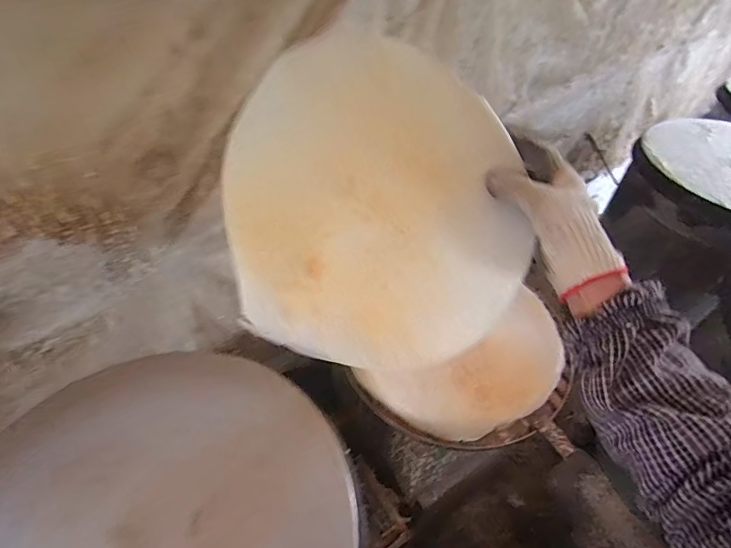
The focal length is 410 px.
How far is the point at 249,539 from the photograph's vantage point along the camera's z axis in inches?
15.44

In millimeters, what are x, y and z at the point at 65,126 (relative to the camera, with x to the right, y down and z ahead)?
(-312, -154, 430)

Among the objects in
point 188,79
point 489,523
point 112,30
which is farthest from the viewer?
point 489,523

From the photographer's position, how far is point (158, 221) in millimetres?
556

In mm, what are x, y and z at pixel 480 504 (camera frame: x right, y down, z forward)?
(325, 653, 1166)

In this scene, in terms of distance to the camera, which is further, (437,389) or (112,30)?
(437,389)

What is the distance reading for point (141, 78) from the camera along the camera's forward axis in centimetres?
44.6

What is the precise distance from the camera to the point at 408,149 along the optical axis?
0.414 metres

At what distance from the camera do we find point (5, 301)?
1.666ft

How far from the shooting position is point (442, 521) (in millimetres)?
1168

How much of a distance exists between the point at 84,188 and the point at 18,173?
0.195 feet

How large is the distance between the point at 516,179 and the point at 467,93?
9.6 cm

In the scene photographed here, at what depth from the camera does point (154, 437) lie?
0.436m

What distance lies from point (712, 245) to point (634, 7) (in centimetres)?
52.1

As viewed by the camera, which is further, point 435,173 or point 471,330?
point 471,330

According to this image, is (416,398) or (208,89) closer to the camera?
(208,89)

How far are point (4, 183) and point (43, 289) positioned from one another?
16.2cm

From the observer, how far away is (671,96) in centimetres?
126.3

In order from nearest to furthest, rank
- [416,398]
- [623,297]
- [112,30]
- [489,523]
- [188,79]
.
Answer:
1. [623,297]
2. [112,30]
3. [188,79]
4. [416,398]
5. [489,523]

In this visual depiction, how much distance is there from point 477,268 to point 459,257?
0.072 ft

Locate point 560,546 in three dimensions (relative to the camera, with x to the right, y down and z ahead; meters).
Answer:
(0.503, 0.702, 1.064)

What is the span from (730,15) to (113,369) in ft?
5.288

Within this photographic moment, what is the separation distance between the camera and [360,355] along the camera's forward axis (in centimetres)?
53.0
